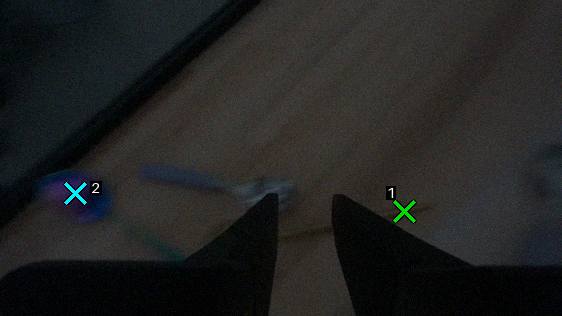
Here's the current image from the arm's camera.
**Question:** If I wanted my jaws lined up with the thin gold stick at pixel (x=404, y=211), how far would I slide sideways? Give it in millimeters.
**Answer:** right: 84 millimetres

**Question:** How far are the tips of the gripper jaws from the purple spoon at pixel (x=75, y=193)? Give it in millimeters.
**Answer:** 249 millimetres

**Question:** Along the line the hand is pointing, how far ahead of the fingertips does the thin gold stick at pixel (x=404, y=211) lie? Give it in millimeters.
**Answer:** 97 millimetres

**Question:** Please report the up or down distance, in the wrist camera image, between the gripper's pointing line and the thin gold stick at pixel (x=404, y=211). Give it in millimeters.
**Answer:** down: 56 millimetres

